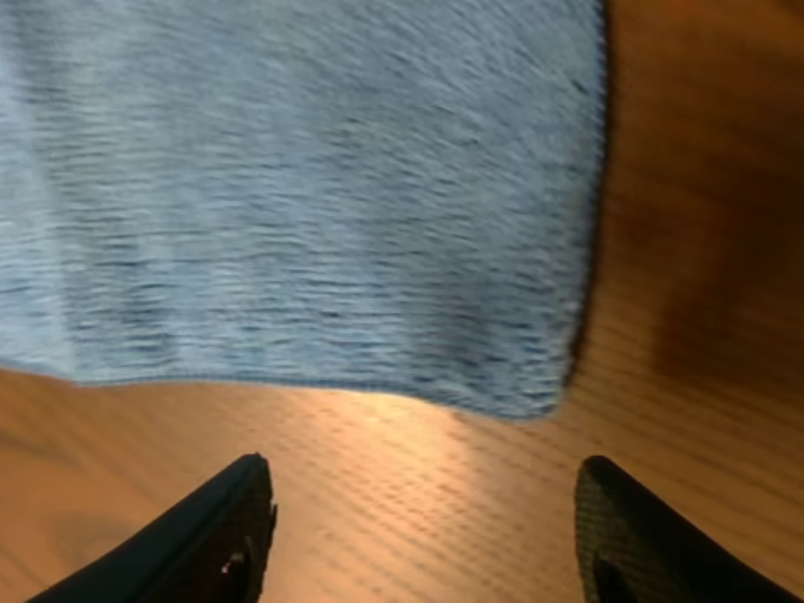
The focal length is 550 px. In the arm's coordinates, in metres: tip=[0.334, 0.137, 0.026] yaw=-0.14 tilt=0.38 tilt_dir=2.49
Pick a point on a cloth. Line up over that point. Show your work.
Cloth: pixel (228, 190)
Where the gripper would land: (471, 408)
Offset right in the picture ≈ -0.064 m
Offset up in the picture ≈ 0.050 m
Picture right, in the arm's axes = (cos(yaw), sin(yaw)) = (cos(-0.14), sin(-0.14)) = (0.990, -0.140)
Picture up, in the arm's axes = (-sin(yaw), cos(yaw)) = (0.140, 0.990)
Move = offset right · picture right + offset up · picture up = -0.064 · (0.990, -0.140) + 0.050 · (0.140, 0.990) = (-0.056, 0.058) m
Goal = tip + move = (0.334, 0.137) + (-0.056, 0.058) = (0.278, 0.195) m
Distance to move = √((-0.056)² + 0.058²) = 0.081 m
Lined up already (within 0.02 m)? 0.081 ≥ 0.02, so no
